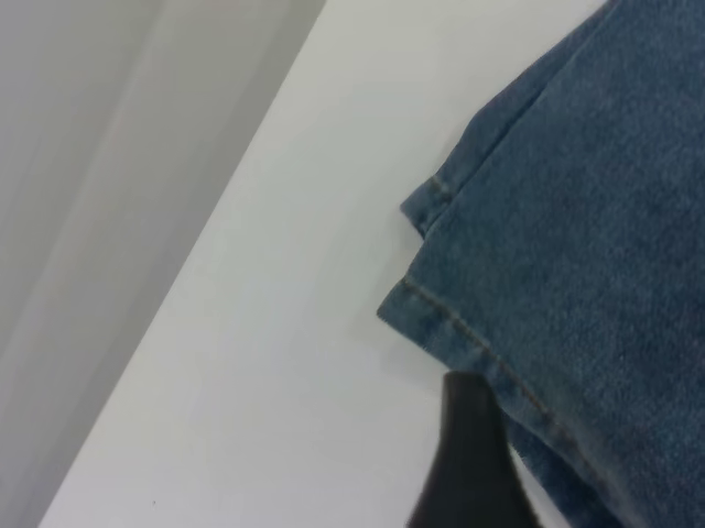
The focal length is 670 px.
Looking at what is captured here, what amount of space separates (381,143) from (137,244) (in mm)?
142

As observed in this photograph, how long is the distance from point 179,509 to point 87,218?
146 millimetres

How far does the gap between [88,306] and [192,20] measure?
0.482 ft

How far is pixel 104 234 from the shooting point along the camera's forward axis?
332mm

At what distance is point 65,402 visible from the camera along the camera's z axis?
0.348m

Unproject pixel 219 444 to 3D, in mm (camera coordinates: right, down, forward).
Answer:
(-58, 72, 281)

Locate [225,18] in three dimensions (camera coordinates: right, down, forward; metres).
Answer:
(-0.061, -0.115, 0.306)

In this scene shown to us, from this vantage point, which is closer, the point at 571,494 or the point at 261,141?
the point at 571,494

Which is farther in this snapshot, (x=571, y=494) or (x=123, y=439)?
(x=123, y=439)

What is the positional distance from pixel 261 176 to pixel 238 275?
43mm

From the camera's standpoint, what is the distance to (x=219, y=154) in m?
0.311

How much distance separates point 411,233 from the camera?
0.822 feet

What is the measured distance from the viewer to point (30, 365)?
1.115ft

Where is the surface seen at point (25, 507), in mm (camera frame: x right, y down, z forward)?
(-171, 121, 349)

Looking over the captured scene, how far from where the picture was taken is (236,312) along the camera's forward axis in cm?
28.5

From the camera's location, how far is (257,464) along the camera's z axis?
0.890ft

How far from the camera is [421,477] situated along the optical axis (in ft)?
0.782

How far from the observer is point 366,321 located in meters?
0.255

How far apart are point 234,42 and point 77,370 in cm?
18.1

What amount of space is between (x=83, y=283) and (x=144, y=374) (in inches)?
2.54
